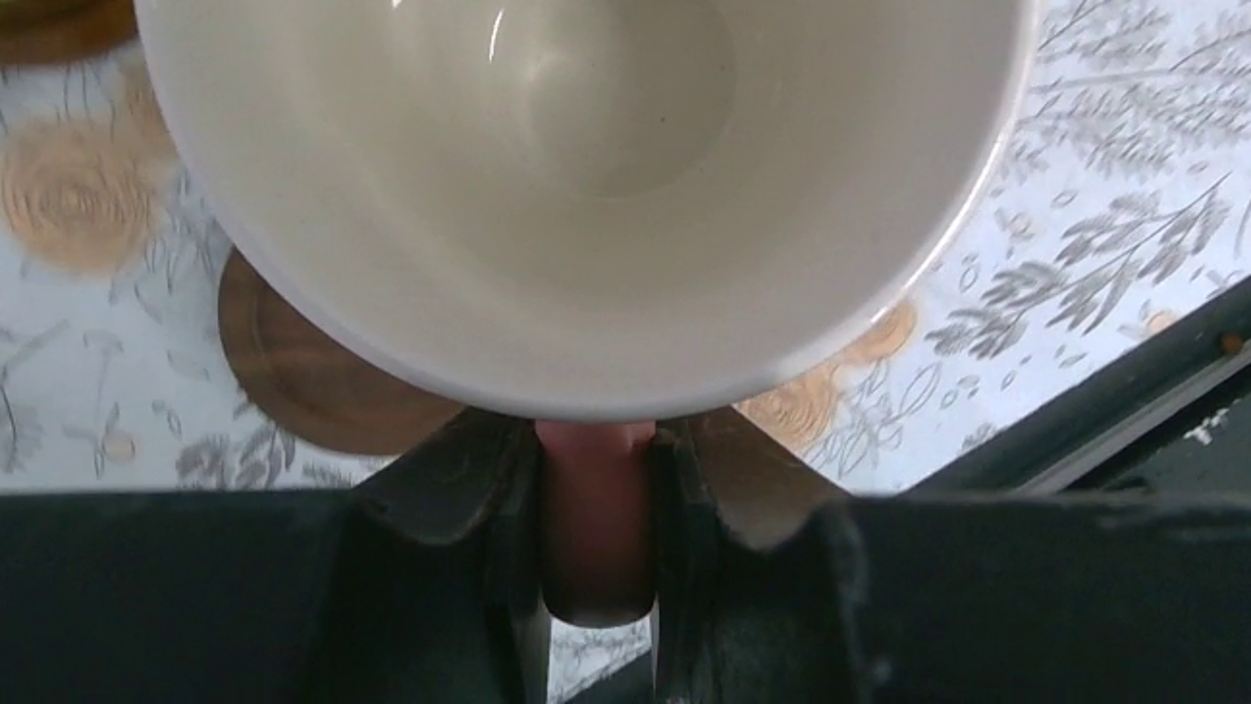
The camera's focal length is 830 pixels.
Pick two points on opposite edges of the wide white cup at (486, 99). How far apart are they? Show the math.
Real size: about 8.2 cm
Edges: (160, 99), (1014, 99)
Apparent size = 1014 - 160 = 854 px
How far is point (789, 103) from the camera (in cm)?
12.9
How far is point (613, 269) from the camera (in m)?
0.12
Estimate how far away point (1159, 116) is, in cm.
26.5
